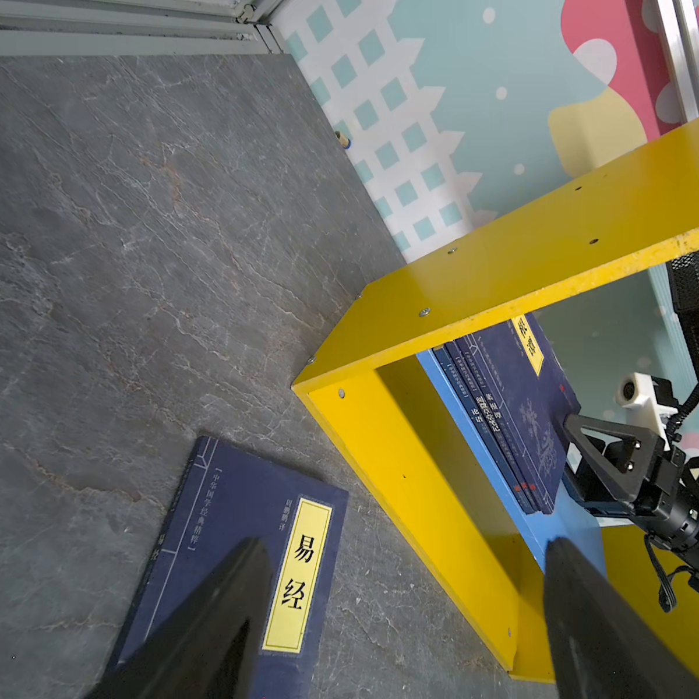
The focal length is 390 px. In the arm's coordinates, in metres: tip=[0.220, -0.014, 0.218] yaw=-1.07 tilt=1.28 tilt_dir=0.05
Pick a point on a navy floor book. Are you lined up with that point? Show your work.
Navy floor book: pixel (239, 496)
Spot straight below the gripper: (50, 590)
Error right in the image ≈ 0.088 m
Error up in the image ≈ 0.055 m
Image right, in the arm's axes = (cos(yaw), sin(yaw)) = (cos(-1.07), sin(-1.07)) = (0.480, -0.877)
Image up, in the arm's axes = (-sin(yaw), cos(yaw)) = (0.877, 0.480)
Move = error right × image right + error up × image up = 0.088 × (0.480, -0.877) + 0.055 × (0.877, 0.480) = (0.090, -0.051) m
Goal = tip + move = (0.220, -0.014) + (0.090, -0.051) = (0.310, -0.065) m
Distance to move = √(0.090² + (-0.051)²) = 0.103 m
Lined up (within 0.02 m)? 0.103 ≥ 0.02, so no
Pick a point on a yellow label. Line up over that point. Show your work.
Yellow label: pixel (293, 593)
Spot straight below the gripper: (50, 590)
Error right in the image ≈ 0.147 m
Error up in the image ≈ 0.002 m
Image right, in the arm's axes = (cos(yaw), sin(yaw)) = (cos(-1.07), sin(-1.07)) = (0.480, -0.877)
Image up, in the arm's axes = (-sin(yaw), cos(yaw)) = (0.877, 0.480)
Move = error right × image right + error up × image up = 0.147 × (0.480, -0.877) + 0.002 × (0.877, 0.480) = (0.072, -0.128) m
Goal = tip + move = (0.220, -0.014) + (0.072, -0.128) = (0.292, -0.142) m
Distance to move = √(0.072² + (-0.128)²) = 0.147 m
Lined up to begin with (within 0.02 m)? 0.147 ≥ 0.02, so no
